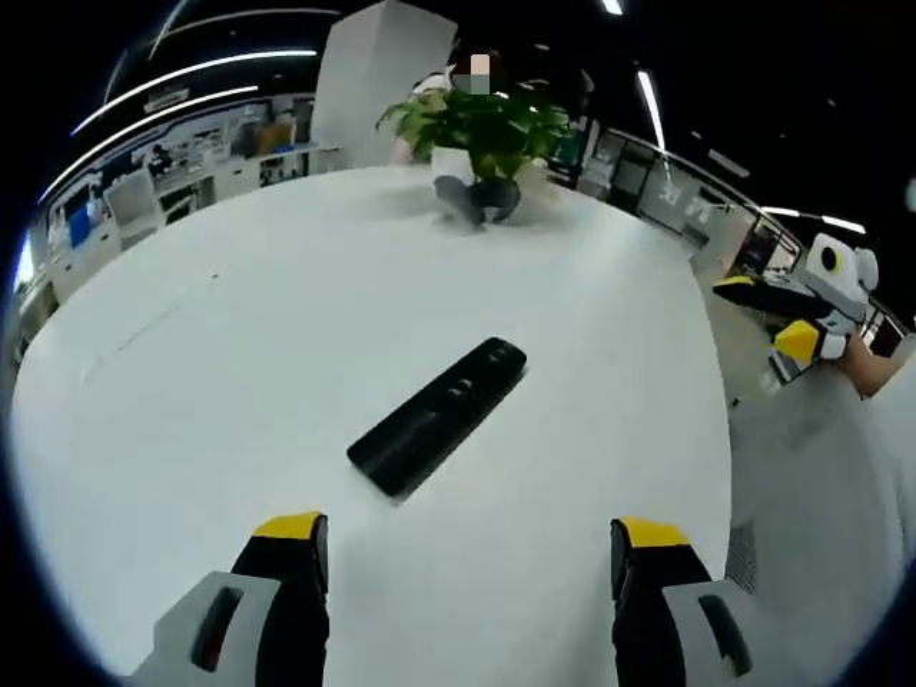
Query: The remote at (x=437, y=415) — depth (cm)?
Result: 18.1 cm
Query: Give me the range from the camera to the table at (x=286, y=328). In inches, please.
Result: 9.0 in
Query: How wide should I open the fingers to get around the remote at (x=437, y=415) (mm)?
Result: 42 mm
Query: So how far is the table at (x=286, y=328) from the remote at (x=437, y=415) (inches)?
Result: 6.4 in
